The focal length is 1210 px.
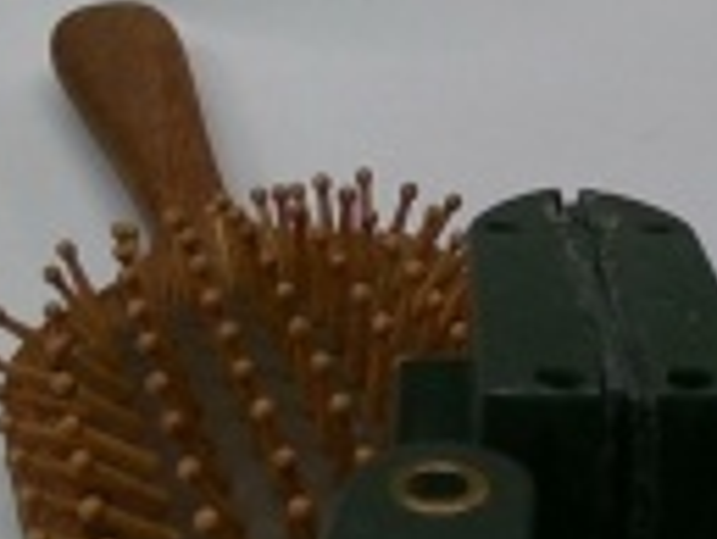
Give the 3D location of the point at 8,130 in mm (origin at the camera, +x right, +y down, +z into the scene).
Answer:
(-81, -33, 289)

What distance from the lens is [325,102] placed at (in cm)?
29.1

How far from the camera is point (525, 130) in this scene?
0.915 ft

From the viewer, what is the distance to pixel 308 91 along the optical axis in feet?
0.973

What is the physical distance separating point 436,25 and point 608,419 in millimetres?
256

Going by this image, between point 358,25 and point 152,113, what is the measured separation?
8.2cm

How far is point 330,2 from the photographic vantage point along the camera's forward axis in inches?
13.14

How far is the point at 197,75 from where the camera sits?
12.02 inches

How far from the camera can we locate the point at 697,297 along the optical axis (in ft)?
0.283

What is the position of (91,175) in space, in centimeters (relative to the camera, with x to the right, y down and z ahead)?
(-5.8, -2.1, 27.2)

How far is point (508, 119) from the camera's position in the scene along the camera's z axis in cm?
28.2

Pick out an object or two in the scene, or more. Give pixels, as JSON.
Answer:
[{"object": "hairbrush", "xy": [208, 358]}]

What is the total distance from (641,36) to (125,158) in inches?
5.50

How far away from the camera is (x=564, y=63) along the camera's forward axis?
0.301 meters
